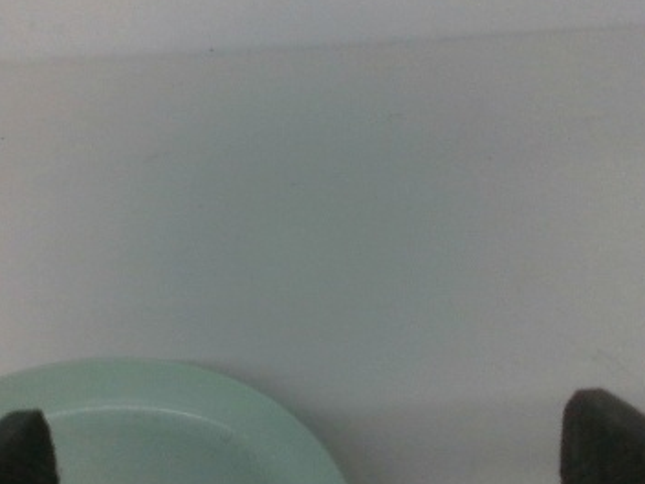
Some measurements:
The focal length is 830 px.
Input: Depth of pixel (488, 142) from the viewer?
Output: 49.7 centimetres
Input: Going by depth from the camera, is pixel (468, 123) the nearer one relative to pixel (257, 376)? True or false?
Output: False
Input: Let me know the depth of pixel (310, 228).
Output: 42.5 centimetres
